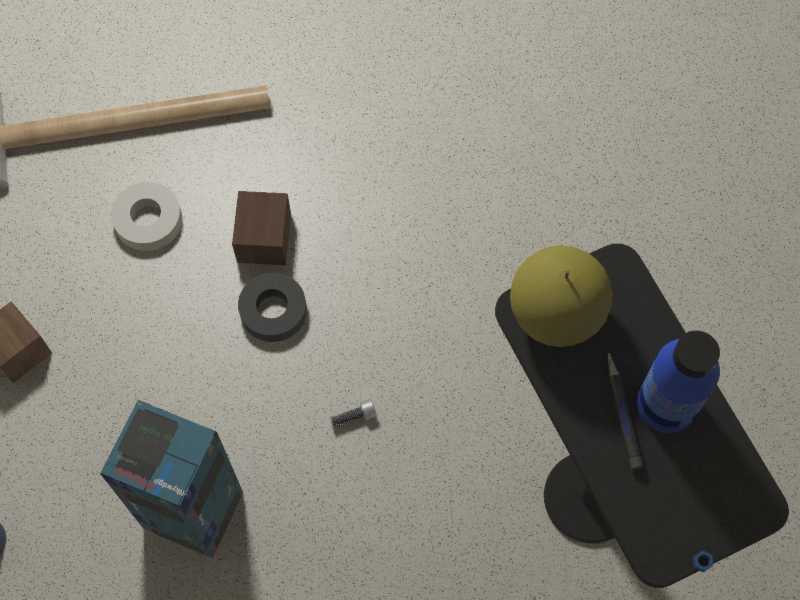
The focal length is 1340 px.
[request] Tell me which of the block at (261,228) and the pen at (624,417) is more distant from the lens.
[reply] The block
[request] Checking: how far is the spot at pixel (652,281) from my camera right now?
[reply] ~1.06 metres
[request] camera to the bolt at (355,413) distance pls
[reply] ~1.30 metres
